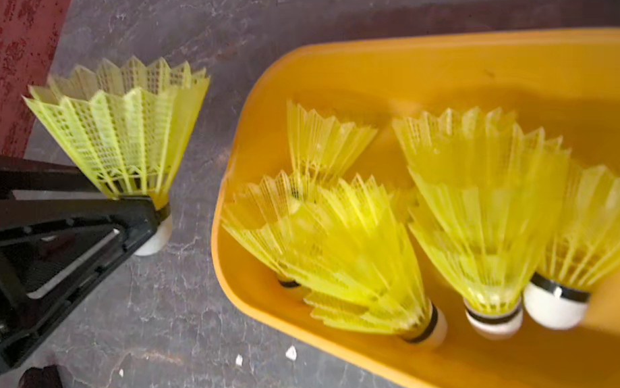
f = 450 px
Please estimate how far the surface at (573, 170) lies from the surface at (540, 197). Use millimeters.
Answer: 22 millimeters.
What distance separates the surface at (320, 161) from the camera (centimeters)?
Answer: 30.3 centimeters.
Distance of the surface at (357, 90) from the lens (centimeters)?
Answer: 31.7 centimeters.
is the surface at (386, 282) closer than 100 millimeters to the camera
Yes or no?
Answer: No.
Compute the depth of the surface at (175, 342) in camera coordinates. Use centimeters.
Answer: 39.0 centimeters.
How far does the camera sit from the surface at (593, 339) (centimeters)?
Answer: 24.7 centimeters.
